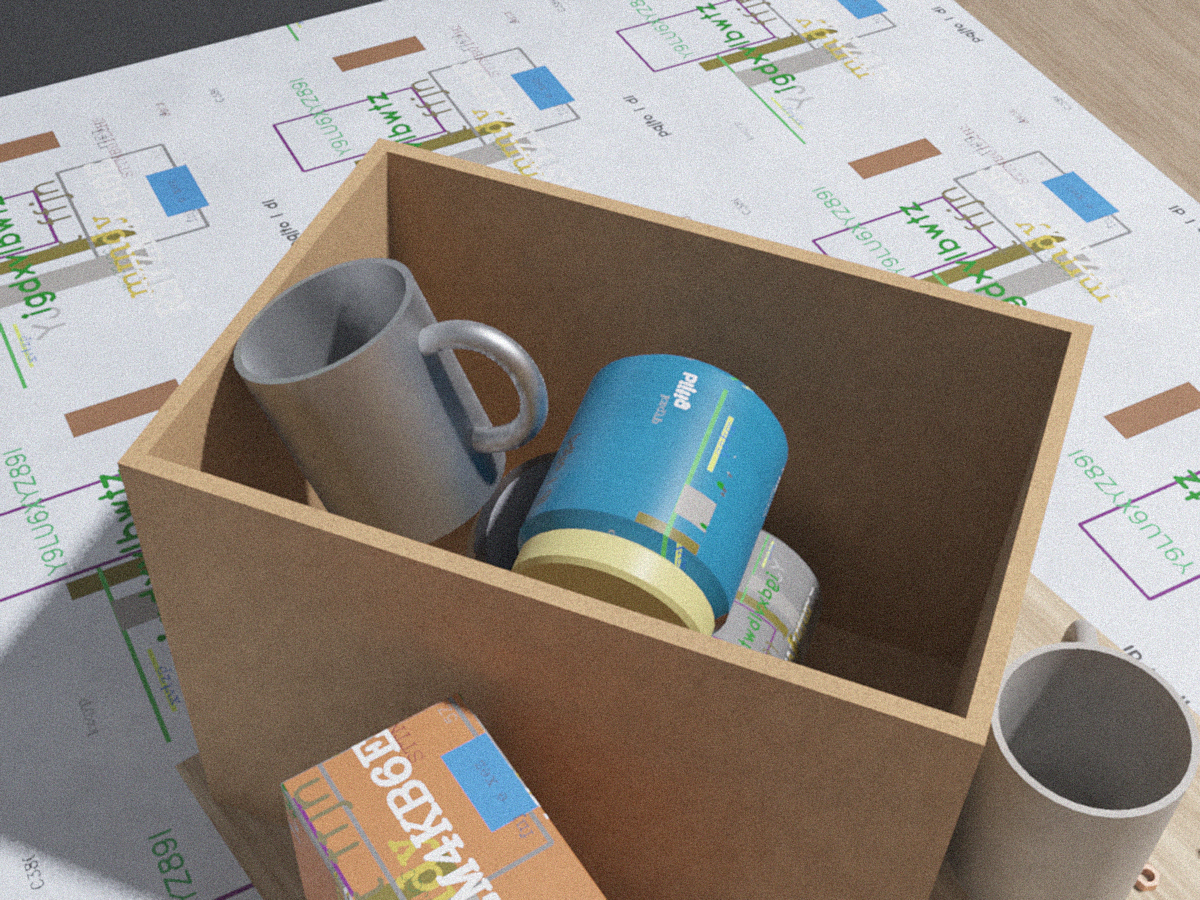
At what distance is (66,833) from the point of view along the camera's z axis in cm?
70.3

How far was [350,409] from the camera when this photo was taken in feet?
1.86

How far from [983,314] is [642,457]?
14.8 cm

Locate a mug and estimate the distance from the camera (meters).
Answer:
(1083, 755), 0.711 meters

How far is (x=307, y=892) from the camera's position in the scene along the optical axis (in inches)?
22.99

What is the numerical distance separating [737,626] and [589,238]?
17.3 cm

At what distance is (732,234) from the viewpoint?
25.40 inches

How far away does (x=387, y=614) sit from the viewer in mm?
558

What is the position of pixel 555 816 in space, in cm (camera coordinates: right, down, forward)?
(-1.7, 13.8, 61.2)

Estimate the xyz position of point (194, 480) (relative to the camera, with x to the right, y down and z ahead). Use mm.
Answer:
(-137, 10, 549)

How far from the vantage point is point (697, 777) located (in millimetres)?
557

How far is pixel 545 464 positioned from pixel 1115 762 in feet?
0.91

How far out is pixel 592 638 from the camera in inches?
20.57

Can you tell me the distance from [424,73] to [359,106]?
0.06m

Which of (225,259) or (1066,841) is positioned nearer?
(1066,841)

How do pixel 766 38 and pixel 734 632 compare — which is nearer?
pixel 734 632

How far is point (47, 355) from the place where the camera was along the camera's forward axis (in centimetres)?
90.3

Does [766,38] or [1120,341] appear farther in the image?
[766,38]
